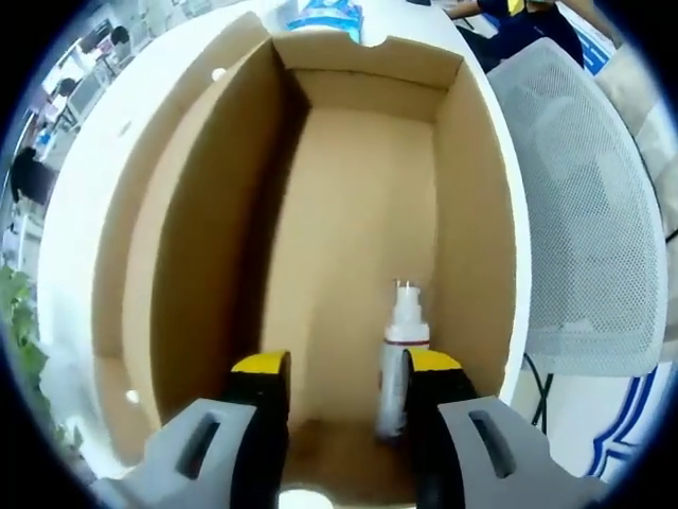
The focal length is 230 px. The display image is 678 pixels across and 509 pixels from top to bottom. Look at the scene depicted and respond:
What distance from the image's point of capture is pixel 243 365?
0.269 feet

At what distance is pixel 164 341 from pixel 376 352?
0.443ft

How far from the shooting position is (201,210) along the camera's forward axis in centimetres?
9.9

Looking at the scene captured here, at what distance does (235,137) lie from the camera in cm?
11.4

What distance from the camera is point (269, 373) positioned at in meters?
0.079

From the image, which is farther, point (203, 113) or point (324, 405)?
point (324, 405)

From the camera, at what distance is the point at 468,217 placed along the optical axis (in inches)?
4.66

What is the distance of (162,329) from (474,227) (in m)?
0.170

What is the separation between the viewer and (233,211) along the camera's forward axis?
129mm

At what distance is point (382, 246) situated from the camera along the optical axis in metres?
0.164

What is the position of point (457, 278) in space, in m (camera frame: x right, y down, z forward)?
(0.067, 0.015, 0.124)

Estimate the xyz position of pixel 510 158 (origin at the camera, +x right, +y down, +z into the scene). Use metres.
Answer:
(0.083, -0.048, 0.084)

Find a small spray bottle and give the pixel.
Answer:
(400, 355)

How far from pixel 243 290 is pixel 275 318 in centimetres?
3.2

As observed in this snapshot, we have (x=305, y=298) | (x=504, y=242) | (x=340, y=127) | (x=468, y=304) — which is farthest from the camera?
(x=340, y=127)

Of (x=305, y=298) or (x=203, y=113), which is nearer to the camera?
(x=203, y=113)

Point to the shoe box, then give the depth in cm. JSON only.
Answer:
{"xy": [350, 223], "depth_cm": 16.6}

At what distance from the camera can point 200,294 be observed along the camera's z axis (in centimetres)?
10.4

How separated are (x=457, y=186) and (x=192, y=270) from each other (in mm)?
171
